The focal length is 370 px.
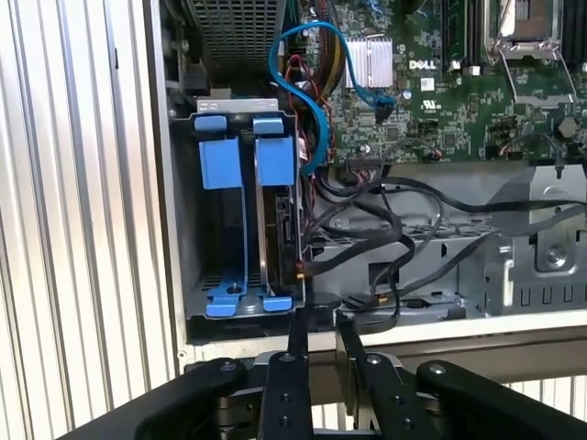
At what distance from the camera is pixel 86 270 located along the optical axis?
34.1 cm

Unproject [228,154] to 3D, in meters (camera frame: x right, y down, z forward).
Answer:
(-0.035, -0.039, 0.201)

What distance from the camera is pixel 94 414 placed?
0.35 m

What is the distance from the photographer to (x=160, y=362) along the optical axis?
356 millimetres

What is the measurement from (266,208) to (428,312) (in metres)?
0.14

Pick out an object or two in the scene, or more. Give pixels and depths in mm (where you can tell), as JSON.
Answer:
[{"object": "blue data cable", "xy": [321, 125]}, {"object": "grey drive cage", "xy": [190, 229], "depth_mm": 243}, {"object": "motherboard", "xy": [430, 101], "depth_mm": 351}]

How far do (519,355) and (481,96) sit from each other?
10.00 inches

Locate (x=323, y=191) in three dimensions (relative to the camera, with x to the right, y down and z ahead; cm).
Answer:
(2.9, -3.3, 35.3)

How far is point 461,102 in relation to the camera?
0.35m

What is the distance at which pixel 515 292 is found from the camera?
29.1cm

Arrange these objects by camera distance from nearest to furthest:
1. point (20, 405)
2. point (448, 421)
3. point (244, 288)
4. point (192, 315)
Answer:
point (448, 421) < point (192, 315) < point (244, 288) < point (20, 405)

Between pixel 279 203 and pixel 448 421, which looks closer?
pixel 448 421

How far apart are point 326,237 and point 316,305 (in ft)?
0.28

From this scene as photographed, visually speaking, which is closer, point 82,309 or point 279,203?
point 279,203

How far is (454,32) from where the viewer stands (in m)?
0.33

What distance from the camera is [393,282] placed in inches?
10.83

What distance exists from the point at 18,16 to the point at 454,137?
41.3cm

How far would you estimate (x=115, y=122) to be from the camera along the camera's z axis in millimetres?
333
